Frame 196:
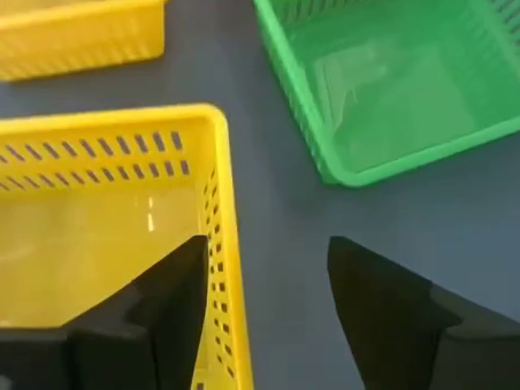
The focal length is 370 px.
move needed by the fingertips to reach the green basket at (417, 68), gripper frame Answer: 8.7 centimeters to the right, 4.7 centimeters up, 11.2 centimeters forward
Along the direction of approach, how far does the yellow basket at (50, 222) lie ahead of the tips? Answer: Approximately 6.2 centimeters
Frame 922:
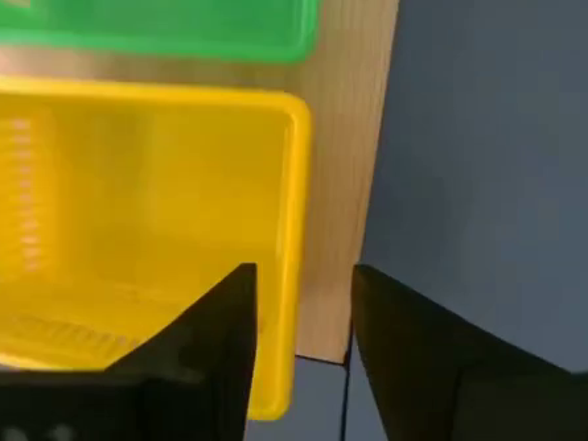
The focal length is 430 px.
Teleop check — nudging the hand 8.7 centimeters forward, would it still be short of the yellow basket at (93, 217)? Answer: Yes
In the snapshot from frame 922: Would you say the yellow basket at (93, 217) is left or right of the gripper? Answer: Left
